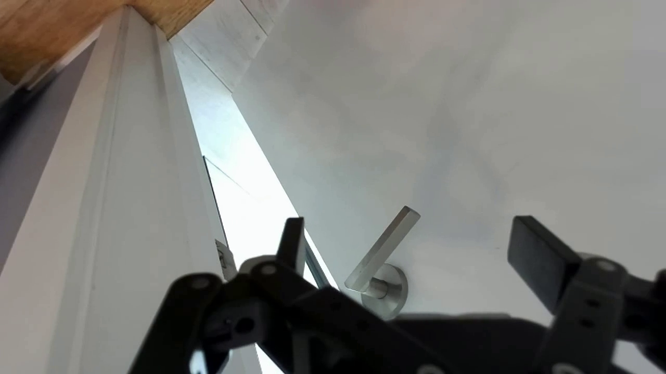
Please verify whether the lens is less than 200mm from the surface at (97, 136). no
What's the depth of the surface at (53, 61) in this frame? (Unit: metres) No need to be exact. Roughly 1.03m from the viewpoint.
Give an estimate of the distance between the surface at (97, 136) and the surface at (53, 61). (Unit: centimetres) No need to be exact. 93cm or so.
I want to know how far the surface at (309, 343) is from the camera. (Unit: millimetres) The depth is 96mm.
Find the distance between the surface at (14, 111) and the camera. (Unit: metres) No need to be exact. Somewhere near 0.79m.
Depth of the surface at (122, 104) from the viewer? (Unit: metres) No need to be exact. 0.43m, roughly.
